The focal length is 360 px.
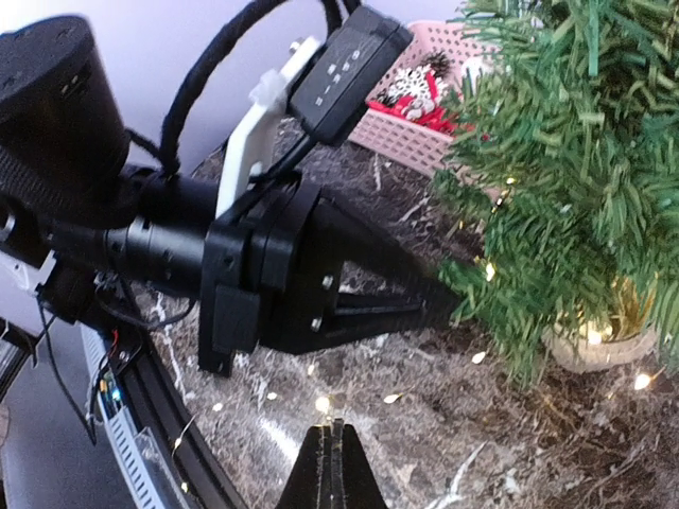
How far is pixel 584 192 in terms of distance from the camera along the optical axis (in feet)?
0.294

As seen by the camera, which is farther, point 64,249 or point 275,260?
point 64,249

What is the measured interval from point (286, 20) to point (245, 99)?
0.633 ft

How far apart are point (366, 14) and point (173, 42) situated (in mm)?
594

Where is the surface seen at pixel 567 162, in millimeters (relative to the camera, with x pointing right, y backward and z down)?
(67, -85, -26)

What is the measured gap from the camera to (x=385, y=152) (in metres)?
0.417

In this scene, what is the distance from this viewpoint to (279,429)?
294 millimetres

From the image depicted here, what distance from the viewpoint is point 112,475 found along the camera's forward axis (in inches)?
12.83

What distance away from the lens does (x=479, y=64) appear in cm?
39.3

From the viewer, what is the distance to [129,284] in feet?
1.662

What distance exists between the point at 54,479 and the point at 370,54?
2.055 feet

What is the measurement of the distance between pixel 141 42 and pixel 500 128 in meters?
0.635

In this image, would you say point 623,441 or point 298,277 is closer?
point 298,277

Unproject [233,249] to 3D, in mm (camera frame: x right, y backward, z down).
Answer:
(-29, -108, -2)

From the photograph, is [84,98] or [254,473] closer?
[84,98]

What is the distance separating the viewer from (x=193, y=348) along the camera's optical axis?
38.6 centimetres

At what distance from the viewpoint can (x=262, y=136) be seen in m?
0.129
